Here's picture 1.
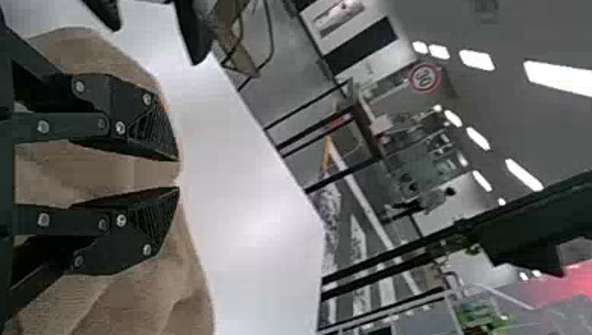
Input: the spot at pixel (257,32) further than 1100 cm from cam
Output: Nope.
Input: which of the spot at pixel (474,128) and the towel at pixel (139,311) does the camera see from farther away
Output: The spot at pixel (474,128).
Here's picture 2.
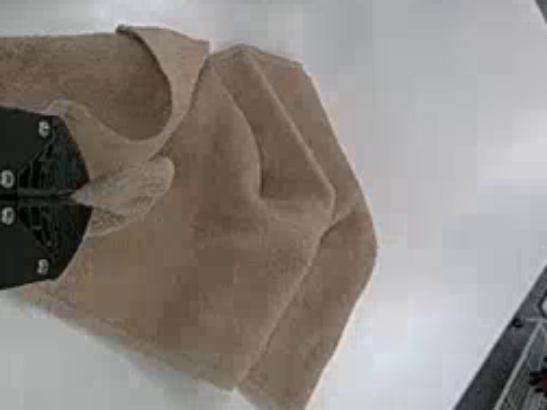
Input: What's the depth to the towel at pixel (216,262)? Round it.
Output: 38 cm.
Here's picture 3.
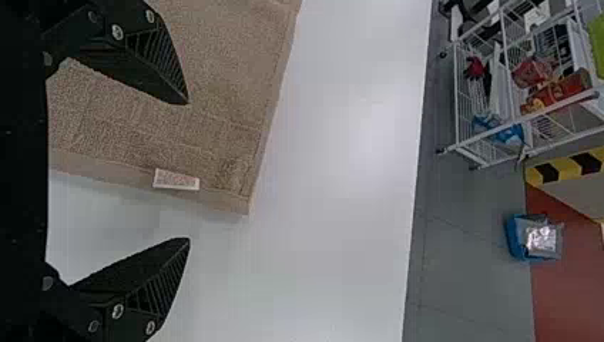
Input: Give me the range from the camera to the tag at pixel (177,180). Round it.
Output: 21 cm.
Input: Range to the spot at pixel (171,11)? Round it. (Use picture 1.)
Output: 63 cm.
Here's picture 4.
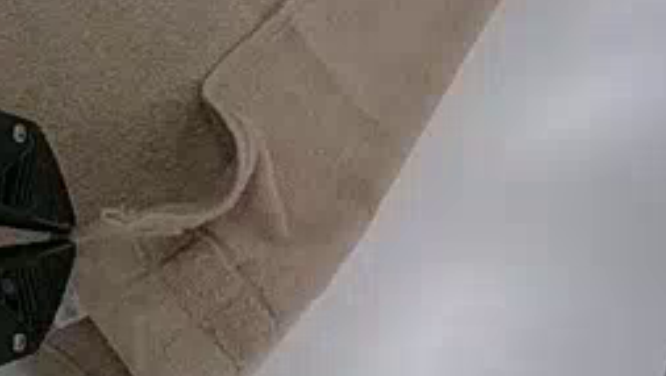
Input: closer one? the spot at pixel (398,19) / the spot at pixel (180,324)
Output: The spot at pixel (180,324).
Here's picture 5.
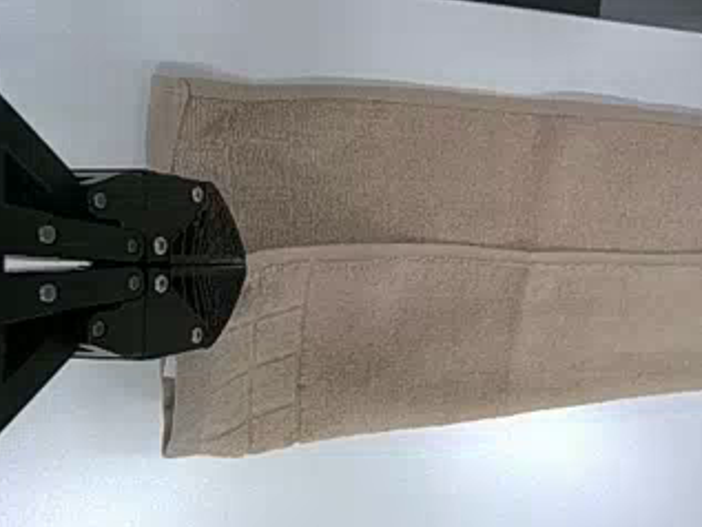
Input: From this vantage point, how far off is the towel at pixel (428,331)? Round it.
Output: 30 cm.
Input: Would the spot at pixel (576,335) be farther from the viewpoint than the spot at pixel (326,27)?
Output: Yep.
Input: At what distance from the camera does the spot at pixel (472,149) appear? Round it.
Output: 28 cm.
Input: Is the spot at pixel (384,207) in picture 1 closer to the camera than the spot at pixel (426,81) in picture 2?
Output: Nope.
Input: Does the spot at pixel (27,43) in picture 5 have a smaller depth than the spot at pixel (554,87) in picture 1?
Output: Yep.
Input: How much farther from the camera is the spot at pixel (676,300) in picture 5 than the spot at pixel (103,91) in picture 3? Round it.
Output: 14 cm.
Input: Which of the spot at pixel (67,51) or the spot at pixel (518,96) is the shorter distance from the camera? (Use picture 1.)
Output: The spot at pixel (67,51).
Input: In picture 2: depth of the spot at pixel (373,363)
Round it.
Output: 47 cm.
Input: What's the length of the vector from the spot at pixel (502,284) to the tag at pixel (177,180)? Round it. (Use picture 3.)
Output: 178 cm.
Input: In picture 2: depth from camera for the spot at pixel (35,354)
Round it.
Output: 31 cm.
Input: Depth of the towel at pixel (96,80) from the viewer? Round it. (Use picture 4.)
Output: 25 cm.
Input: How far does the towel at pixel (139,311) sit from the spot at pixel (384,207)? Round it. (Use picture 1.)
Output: 786 cm.
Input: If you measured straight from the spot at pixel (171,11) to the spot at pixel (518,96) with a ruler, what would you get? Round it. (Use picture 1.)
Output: 548 cm.
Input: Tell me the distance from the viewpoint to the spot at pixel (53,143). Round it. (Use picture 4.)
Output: 24 cm.
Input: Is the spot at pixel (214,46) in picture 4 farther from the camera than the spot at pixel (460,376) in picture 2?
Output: Nope.
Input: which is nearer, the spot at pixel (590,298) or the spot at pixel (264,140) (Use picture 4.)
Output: The spot at pixel (264,140).
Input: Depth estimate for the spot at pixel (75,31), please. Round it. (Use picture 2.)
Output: 36 cm.
